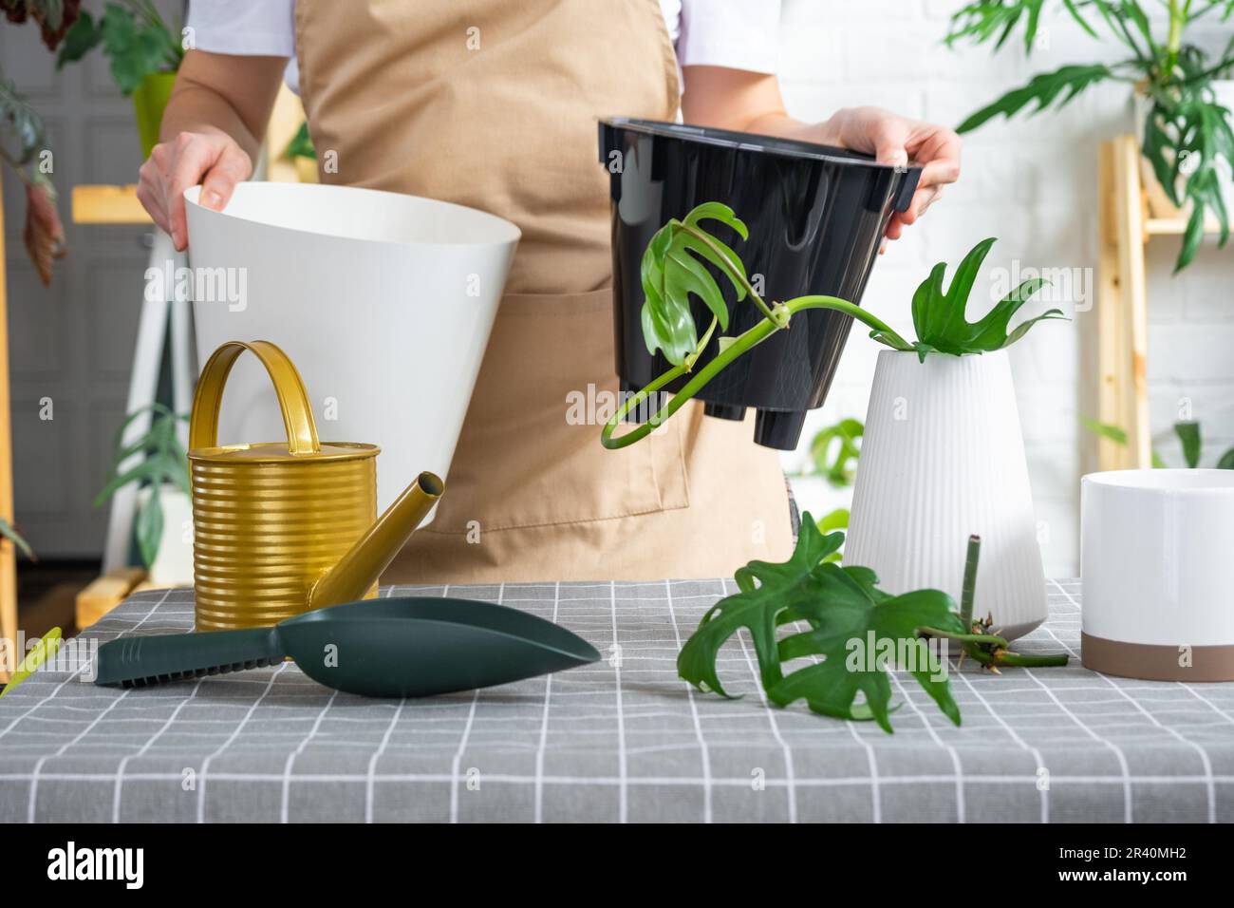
The real width of the white ribbed vase is roughly 0.11 m.
To fit around the white plastic pot at (350, 312), the fingers should spread 0.22 m.
The estimated depth of the white ribbed vase from the camera is 1.20 m.
Based on the photo, the length of the white ribbed vase is estimated at 0.18 m.
The longest visible dimension of the green plastic scoop is 0.28 m.
